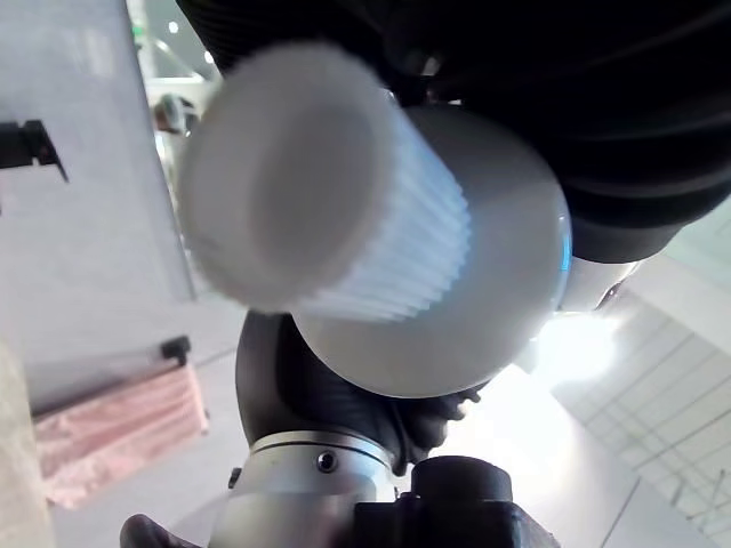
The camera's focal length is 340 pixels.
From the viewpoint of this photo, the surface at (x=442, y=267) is 71 mm away.
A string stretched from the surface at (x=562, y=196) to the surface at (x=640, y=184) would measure 15 mm.
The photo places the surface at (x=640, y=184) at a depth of 70 mm.
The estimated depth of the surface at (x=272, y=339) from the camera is 124 mm.
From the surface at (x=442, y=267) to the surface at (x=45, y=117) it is 609 mm.
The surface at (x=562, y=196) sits 73 mm from the camera.
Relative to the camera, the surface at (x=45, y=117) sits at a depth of 438 mm.
